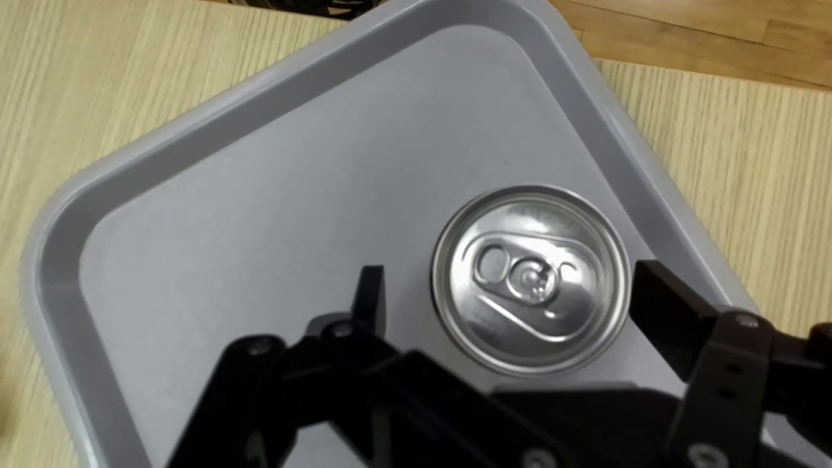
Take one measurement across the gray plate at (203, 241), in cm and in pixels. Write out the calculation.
Physical span ≈ 30.8 cm
Edges: (30, 323), (639, 134)
Span in pixels = √((639 - 30)² + (323 - 134)²) = 638 px
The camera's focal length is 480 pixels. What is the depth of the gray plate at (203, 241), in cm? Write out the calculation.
Distance = focal length × physical span / span in pixels = 480 × 30.8 / 638 = 23.2 cm
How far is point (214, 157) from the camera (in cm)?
25.6
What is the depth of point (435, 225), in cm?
24.4
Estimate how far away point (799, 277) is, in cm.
23.3
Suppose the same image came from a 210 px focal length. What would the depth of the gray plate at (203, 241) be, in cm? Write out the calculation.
Distance = focal length × physical span / span in pixels = 210 × 30.8 / 638 = 10.1 cm
